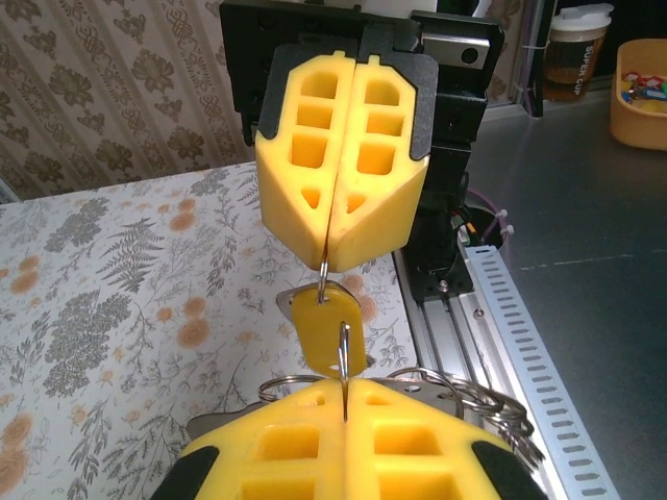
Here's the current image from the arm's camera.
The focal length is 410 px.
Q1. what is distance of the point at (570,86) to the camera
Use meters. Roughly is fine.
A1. About 0.70 m from the camera.

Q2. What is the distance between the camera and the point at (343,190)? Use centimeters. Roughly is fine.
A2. The camera is 11 cm from the point at (343,190).

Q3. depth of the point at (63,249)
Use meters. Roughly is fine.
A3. About 0.63 m.

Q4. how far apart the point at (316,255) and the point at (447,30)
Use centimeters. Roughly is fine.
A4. It's about 10 cm.

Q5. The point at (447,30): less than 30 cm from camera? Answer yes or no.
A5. Yes.

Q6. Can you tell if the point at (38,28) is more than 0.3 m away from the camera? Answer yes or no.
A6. Yes.

